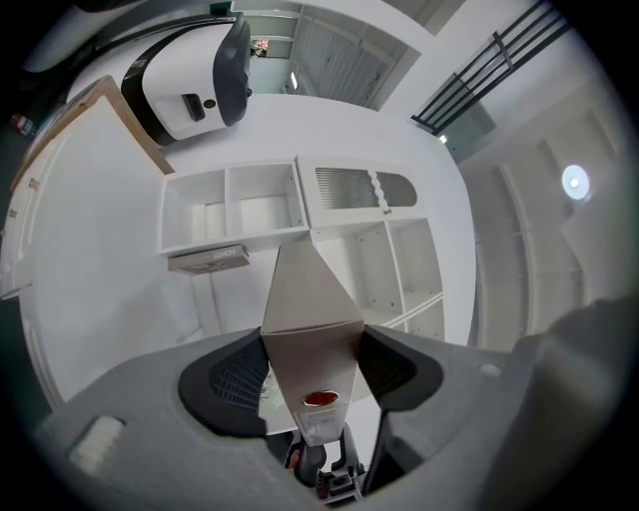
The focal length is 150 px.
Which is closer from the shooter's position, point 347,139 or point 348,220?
point 348,220

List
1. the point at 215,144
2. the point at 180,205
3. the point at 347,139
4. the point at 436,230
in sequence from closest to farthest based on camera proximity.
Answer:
the point at 180,205 → the point at 215,144 → the point at 347,139 → the point at 436,230

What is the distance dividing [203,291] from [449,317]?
1.749 meters

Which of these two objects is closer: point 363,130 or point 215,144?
point 215,144

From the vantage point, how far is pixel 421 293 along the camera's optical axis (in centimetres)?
71.9

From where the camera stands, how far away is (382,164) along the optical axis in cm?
64.4

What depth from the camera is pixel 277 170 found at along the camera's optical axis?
1.772 feet

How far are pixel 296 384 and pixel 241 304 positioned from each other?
25.09 inches

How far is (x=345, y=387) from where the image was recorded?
92 mm

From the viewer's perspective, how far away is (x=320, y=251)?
757 mm

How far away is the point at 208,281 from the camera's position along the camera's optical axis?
0.579 m

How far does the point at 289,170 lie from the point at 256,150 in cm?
43.5

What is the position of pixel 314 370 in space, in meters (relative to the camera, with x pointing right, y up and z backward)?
(-0.002, -0.075, -0.082)

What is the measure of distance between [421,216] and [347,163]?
44.8cm

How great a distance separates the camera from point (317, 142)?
902mm

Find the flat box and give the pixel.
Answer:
(311,300)

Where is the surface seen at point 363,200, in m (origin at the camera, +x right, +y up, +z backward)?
(0.185, 0.218, -0.569)

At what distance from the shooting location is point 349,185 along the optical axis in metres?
0.563
